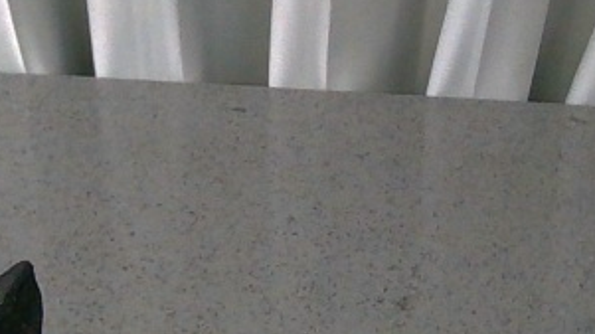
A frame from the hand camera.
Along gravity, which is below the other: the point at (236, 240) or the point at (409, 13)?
the point at (236, 240)
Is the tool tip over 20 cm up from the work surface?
yep
